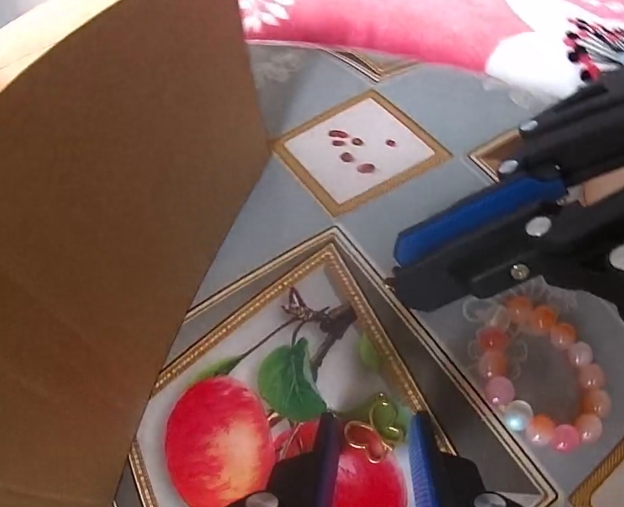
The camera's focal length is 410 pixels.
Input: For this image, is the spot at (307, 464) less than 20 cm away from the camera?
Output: Yes
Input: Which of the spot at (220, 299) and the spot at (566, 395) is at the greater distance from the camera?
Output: The spot at (220, 299)
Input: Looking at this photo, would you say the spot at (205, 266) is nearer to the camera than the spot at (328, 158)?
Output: Yes
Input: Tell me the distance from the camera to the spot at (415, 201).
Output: Roughly 16.6 cm
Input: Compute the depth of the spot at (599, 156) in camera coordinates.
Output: Roughly 10.6 cm
